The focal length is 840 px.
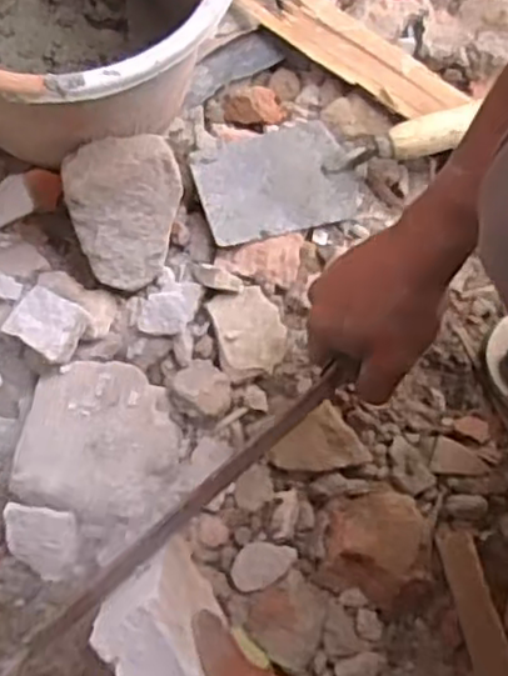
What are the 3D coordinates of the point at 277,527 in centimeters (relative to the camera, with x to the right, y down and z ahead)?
(1.7, 12.7, 63.4)

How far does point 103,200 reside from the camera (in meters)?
0.602

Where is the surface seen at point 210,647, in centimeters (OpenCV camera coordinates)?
(-2.3, 16.6, 51.6)

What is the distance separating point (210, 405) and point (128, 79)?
0.801ft

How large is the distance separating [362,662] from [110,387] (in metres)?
0.250

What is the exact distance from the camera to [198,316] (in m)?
0.656

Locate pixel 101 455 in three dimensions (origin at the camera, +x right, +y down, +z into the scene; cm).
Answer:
(-10.2, 7.3, 59.3)

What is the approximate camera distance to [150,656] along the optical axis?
20.00 inches

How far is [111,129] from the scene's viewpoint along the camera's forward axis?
608mm

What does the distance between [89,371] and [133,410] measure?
0.046 meters

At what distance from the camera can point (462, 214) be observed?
47.0cm

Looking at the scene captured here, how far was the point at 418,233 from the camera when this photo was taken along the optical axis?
488mm

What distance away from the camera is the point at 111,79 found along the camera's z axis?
50.4cm

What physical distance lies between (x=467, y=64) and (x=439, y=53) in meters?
0.027

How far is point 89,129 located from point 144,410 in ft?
0.676

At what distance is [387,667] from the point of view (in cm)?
62.6

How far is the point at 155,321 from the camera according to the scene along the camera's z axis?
2.100 feet

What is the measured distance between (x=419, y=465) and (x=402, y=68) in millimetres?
334
